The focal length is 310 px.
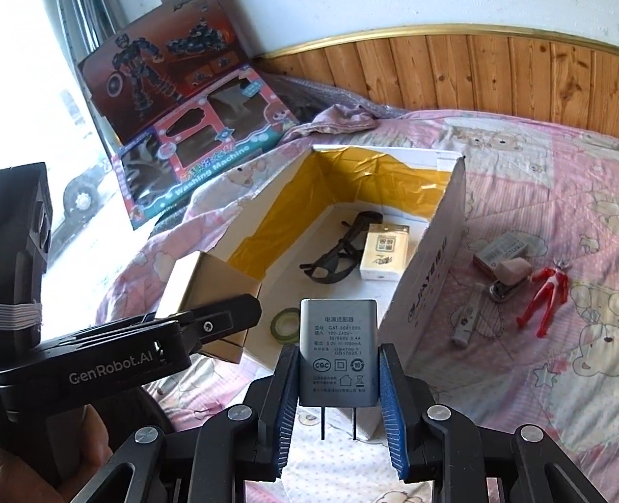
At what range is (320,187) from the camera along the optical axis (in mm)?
490

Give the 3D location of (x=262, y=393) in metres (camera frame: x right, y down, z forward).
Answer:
(-0.015, 0.044, 0.090)

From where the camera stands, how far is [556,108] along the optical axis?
0.471 metres

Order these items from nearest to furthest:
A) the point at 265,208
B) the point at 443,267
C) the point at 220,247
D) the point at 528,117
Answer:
1. the point at 443,267
2. the point at 220,247
3. the point at 265,208
4. the point at 528,117

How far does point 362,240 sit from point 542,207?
28.9 centimetres

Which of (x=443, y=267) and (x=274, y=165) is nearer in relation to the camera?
(x=443, y=267)

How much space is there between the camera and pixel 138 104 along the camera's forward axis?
73.5 cm

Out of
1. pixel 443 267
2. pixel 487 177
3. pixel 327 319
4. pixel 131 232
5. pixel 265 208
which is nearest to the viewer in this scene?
pixel 327 319

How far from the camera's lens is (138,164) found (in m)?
0.744

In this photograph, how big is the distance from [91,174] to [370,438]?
14.888 ft

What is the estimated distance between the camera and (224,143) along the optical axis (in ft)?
2.402

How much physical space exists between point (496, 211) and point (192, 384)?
1.620 feet

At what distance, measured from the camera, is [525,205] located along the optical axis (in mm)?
392

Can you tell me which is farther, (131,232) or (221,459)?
(131,232)

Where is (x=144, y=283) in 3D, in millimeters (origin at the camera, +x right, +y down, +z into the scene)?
(-305, 53, 521)

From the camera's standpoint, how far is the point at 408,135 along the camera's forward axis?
64.0 centimetres

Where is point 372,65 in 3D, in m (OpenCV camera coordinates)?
(0.147, -0.467, 0.677)

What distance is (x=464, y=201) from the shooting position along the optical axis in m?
0.347

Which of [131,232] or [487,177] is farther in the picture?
[131,232]

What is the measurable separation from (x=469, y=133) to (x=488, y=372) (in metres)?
0.524

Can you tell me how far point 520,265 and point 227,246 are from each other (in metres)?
0.344

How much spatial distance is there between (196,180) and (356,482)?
0.678m

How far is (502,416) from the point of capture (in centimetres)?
22.2
